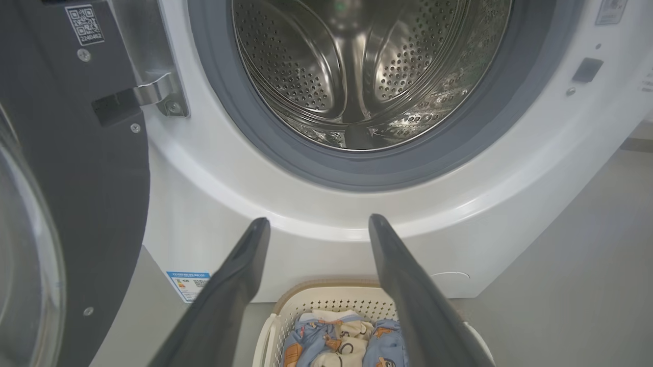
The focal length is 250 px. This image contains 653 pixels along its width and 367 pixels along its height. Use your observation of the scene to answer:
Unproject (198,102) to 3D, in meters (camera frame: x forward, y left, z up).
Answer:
(0.223, 0.115, 0.067)

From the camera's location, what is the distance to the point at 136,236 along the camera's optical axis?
20.2 cm

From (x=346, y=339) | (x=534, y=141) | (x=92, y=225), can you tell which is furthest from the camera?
(x=346, y=339)

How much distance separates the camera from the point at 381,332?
1.305ft

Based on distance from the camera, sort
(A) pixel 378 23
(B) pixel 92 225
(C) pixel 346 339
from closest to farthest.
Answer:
(B) pixel 92 225 < (C) pixel 346 339 < (A) pixel 378 23

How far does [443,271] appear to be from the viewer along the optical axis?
0.409m

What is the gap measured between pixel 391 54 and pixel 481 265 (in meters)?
0.435

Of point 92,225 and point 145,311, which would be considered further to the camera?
point 145,311

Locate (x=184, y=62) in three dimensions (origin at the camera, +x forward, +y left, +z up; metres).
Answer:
(0.201, 0.115, 0.093)

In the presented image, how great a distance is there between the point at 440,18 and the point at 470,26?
0.197 ft

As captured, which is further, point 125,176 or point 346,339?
point 346,339

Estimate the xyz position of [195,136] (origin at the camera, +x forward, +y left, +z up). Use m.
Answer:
(0.243, 0.128, 0.039)

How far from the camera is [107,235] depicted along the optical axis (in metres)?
0.173

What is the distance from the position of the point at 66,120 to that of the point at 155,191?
0.137m

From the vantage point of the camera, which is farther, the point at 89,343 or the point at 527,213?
the point at 527,213

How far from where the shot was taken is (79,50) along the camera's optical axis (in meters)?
0.133

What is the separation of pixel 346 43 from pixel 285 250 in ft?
1.312

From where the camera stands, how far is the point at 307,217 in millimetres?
329

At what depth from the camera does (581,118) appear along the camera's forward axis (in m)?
0.252

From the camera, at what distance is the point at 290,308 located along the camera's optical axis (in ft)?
1.178

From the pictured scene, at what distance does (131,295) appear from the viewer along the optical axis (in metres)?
0.428

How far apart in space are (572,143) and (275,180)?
1.088ft

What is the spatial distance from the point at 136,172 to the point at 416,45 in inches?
21.21
